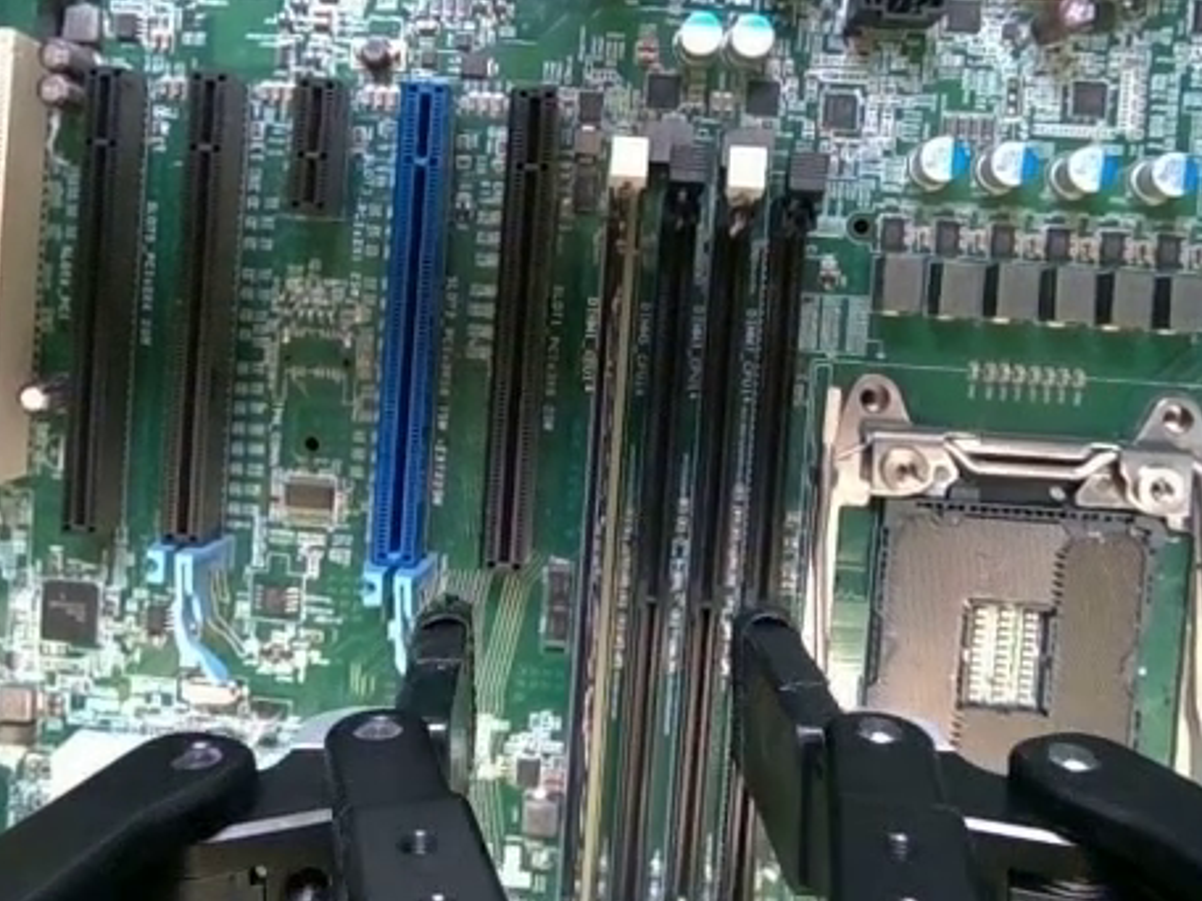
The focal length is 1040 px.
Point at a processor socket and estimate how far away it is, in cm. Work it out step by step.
Position in the image: (1026, 625)
Endpoints: (873, 626), (1136, 651)
Span in the image = √((1136 - 873)² + (651 - 626)²) = 264 px
Physical span ≈ 4.9 cm
Distance from the camera = focal length × physical span / span in the image = 1040 × 4.9 / 264 = 19.3 cm
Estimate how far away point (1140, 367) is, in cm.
19.3
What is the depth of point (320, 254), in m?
0.203
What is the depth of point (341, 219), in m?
0.202
